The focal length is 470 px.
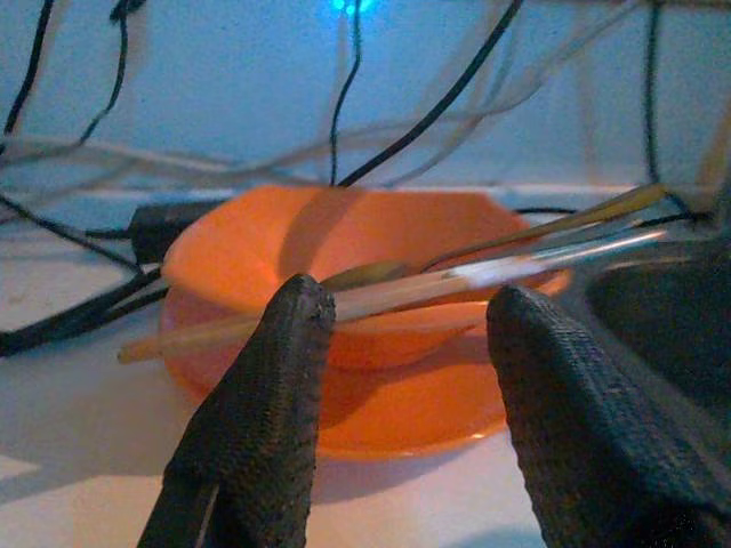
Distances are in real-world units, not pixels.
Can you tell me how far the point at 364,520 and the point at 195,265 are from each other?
0.123m

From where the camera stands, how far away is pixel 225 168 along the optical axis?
385 mm

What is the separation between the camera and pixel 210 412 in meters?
0.066

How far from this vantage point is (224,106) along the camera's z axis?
0.364 m

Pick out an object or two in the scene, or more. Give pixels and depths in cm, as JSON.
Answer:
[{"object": "chopsticks", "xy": [456, 281], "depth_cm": 15.8}]

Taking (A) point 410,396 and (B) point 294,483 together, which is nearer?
(B) point 294,483

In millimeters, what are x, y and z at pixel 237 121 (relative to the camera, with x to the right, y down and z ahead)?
(-105, -123, 370)

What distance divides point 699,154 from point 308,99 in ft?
1.269

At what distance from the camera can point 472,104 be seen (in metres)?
0.396

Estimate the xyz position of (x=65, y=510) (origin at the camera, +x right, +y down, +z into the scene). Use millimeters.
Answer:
(-105, 82, 161)

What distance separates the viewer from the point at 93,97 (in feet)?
1.139

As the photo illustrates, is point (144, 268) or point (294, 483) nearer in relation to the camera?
point (294, 483)

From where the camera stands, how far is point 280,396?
66mm

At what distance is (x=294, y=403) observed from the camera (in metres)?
0.066

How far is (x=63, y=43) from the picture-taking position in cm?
32.7

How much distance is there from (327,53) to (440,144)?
12.6cm
